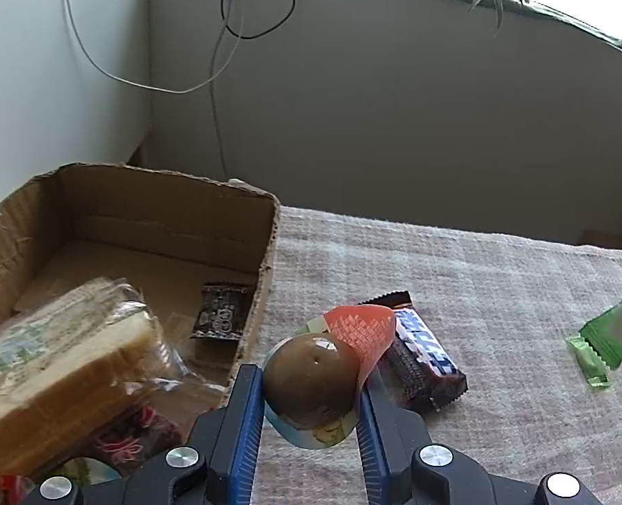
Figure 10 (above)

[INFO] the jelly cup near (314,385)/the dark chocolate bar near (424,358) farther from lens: The dark chocolate bar
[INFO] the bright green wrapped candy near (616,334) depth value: 5.1 inches
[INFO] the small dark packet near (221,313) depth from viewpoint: 9.1 inches
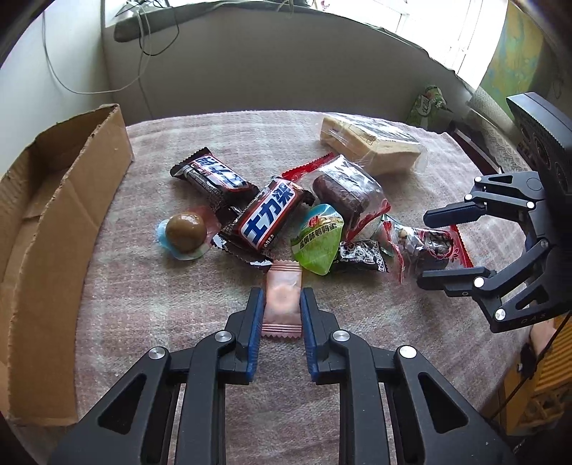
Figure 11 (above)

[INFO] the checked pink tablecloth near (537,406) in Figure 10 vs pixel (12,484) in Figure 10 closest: Pixel (12,484) in Figure 10
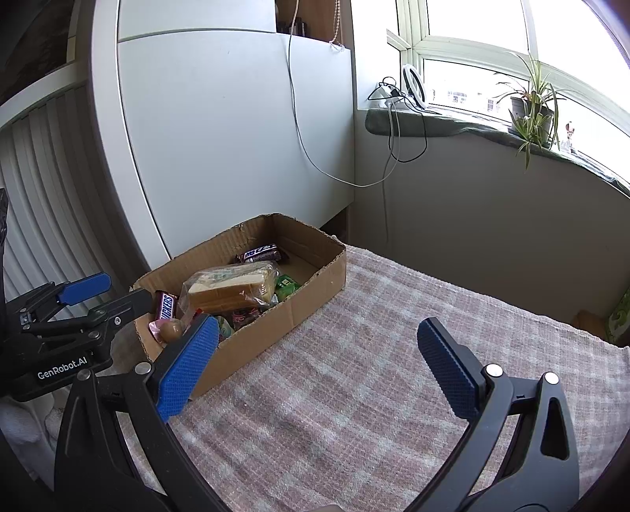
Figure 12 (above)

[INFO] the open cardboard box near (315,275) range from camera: 10.1 inches
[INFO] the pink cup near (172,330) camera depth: 9.3 inches
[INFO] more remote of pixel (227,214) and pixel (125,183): Pixel (227,214)
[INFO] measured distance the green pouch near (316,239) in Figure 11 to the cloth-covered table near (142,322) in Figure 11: 4.7 inches
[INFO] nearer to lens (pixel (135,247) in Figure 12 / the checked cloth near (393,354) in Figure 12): The checked cloth near (393,354) in Figure 12
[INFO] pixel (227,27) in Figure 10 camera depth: 22.9 inches
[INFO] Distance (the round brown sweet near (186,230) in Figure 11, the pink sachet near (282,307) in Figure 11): 3.0 inches
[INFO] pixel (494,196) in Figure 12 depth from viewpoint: 20.3 inches
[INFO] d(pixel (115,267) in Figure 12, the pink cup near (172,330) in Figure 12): 10.3 inches
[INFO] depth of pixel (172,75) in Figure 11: 17.1 inches
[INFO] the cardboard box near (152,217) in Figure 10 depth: 10.4 inches
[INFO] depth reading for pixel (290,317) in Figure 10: 10.0 inches
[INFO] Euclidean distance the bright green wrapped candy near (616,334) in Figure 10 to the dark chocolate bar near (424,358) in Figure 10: 4.3 inches
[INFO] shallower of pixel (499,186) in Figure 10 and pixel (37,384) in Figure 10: Pixel (37,384) in Figure 10
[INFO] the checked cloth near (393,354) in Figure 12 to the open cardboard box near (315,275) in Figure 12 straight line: 4.9 inches
